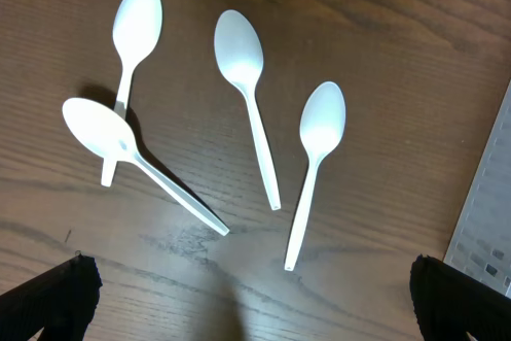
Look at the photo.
Under 0.1 meters from my fingertips to the white spoon seen at (239, 50)?
nope

